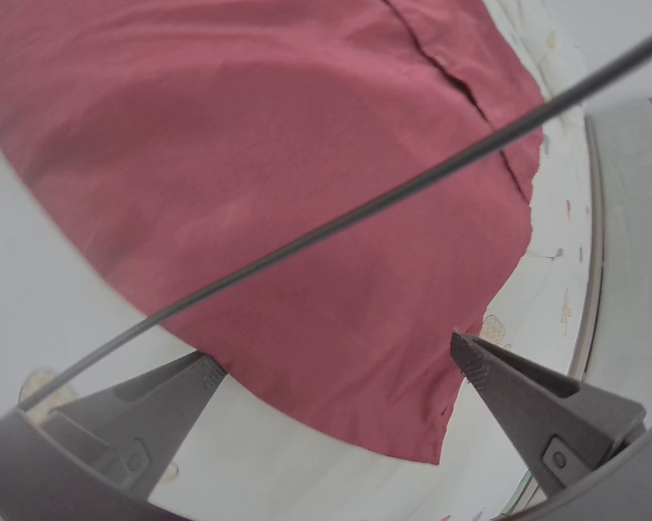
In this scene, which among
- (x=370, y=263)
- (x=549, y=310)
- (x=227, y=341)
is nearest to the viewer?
(x=227, y=341)

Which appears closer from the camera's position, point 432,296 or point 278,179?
point 278,179

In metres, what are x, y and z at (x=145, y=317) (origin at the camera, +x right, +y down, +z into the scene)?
(-0.069, 0.024, 0.081)

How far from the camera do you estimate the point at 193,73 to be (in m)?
0.07

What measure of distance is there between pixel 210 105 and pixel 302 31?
0.07m

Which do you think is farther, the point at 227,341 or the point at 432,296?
the point at 432,296

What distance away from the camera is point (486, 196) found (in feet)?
0.49

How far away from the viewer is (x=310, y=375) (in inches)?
4.10

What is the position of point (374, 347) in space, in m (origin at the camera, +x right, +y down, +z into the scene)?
(0.023, 0.043, 0.116)

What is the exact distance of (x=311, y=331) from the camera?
0.347 ft

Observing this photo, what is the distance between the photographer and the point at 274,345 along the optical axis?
9.9cm

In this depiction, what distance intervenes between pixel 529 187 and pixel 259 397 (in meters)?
0.29

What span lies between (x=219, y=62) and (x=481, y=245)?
181 millimetres

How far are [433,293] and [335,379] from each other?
0.07 metres

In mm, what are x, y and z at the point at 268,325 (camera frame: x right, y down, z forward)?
(-24, 27, 99)

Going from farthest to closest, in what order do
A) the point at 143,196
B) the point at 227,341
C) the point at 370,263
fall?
the point at 370,263 > the point at 227,341 > the point at 143,196

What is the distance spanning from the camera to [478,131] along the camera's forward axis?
148mm

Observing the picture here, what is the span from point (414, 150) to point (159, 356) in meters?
0.15

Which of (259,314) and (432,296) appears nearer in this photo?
(259,314)

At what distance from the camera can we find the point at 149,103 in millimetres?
65

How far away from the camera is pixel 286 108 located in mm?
88

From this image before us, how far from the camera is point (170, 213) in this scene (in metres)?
0.07

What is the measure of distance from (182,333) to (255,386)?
37 millimetres
